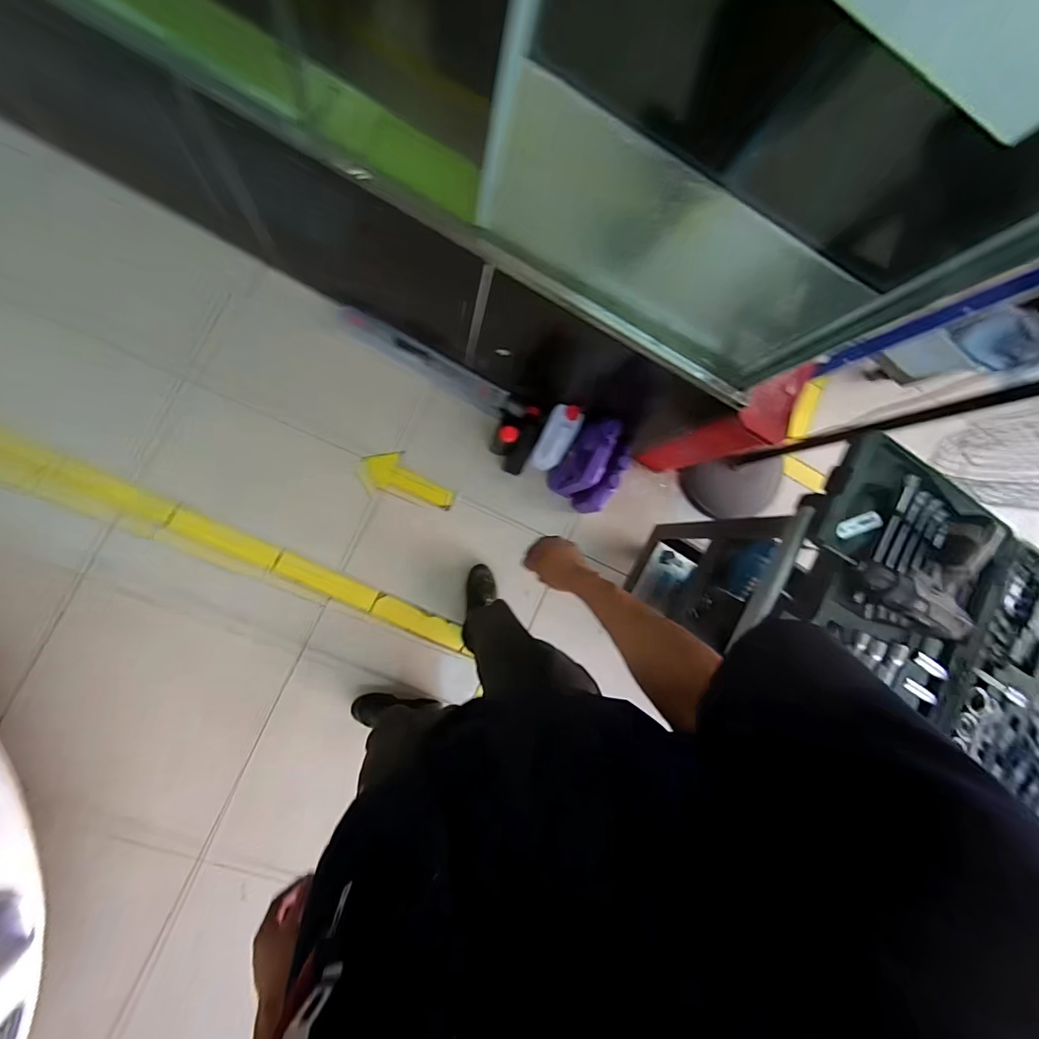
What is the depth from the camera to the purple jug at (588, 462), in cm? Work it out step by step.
Opposite edges: (616, 420), (560, 495)
Physical span across the line of sight ≈ 27.3 cm
Span in the image = √((616 − 560)² + (495 − 420)²) = 94 px
Focal length ≈ 450 px
Depth = focal length × physical span / span in the image = 450 × 27.3 / 94 = 130.7 cm
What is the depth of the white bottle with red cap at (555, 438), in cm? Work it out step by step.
Opposite edges: (573, 404), (539, 471)
Physical span across the line of sight ≈ 21.7 cm
Span in the image = √((573 − 539)² + (471 − 404)²) = 75 px
Depth = focal length × physical span / span in the image = 450 × 21.7 / 75 = 130.2 cm
